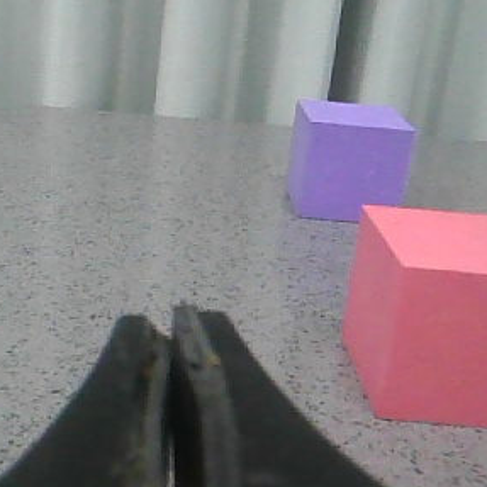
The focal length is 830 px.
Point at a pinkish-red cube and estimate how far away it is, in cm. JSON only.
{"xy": [459, 301], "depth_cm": 28.6}
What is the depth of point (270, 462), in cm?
7.8
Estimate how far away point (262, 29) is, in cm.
71.3
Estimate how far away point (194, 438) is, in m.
0.097
